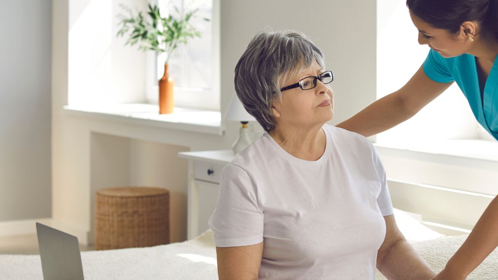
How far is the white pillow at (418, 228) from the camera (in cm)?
278.5
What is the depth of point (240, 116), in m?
3.682
